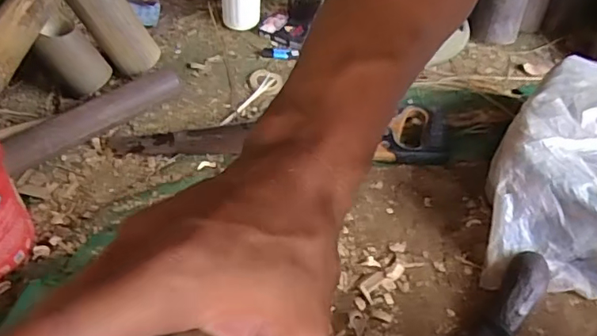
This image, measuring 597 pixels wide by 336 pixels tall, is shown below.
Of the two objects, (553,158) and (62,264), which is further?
(553,158)

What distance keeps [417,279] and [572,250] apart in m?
0.19

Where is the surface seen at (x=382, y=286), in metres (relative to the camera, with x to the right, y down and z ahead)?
(0.100, 0.145, 0.679)

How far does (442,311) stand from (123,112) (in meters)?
0.52

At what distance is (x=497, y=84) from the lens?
3.159 ft

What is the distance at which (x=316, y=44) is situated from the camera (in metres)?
0.26

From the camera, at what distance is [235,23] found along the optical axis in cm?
99.5

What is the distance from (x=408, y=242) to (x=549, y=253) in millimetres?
173

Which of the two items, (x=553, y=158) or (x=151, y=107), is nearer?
(x=553, y=158)

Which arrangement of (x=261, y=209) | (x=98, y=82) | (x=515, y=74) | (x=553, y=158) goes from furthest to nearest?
(x=515, y=74)
(x=98, y=82)
(x=553, y=158)
(x=261, y=209)

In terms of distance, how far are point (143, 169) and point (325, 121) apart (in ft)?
1.93

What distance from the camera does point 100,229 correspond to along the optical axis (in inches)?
26.26

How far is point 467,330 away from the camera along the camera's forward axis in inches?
25.76

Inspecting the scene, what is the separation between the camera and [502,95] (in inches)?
37.27

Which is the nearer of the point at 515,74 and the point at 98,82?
the point at 98,82

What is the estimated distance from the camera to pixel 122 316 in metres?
0.15

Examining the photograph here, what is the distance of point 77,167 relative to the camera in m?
0.75

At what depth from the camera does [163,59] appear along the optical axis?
0.92 metres

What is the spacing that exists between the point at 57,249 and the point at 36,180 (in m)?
0.13

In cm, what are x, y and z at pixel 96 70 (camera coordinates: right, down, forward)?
(-33.6, -16.1, 82.9)

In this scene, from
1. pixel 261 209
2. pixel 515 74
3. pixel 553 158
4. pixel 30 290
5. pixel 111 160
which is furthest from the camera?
pixel 515 74

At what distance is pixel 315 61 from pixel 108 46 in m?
0.68

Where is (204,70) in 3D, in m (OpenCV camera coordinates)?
(-0.169, -0.175, 0.913)
